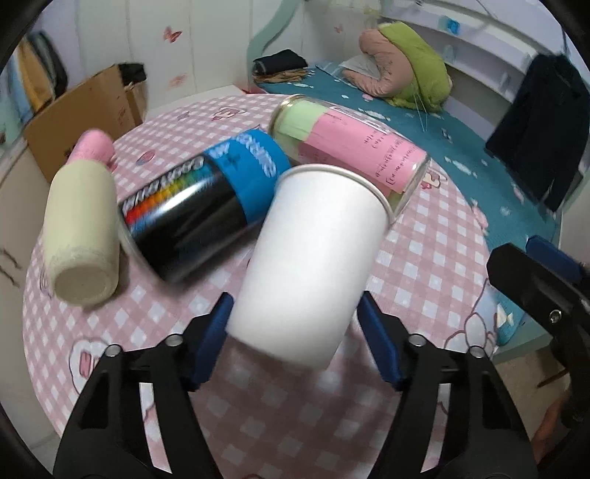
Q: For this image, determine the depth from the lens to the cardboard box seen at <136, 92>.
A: Looks like 829 millimeters.
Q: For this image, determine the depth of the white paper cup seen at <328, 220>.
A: Looks like 95 millimeters.
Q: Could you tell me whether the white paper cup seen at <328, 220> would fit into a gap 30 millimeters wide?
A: no
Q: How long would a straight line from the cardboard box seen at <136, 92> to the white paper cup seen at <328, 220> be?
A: That's roughly 1416 millimeters.
